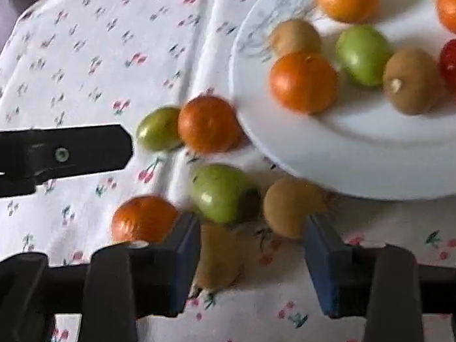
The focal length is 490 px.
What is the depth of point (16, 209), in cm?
29.4
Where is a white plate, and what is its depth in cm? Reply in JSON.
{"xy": [359, 149], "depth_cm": 21.6}
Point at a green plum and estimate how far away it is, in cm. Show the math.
Pixel: (362, 49)
Endpoints: (352, 79), (372, 26)
Apparent size = sqrt((372 - 352)^2 + (79 - 26)^2) = 57 px
Real size: about 2.8 cm
Depth = focal length * real size / apparent size = 490 * 2.8 / 57 = 24.1 cm
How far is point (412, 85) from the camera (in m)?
0.207
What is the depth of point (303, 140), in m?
0.228
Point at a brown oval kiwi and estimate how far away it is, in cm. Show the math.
Pixel: (413, 84)
Endpoints: (393, 54), (430, 107)
Apparent size = sqrt((430 - 393)^2 + (107 - 54)^2) = 65 px
Real size: about 2.9 cm
Depth = focal length * real size / apparent size = 490 * 2.9 / 65 = 21.9 cm
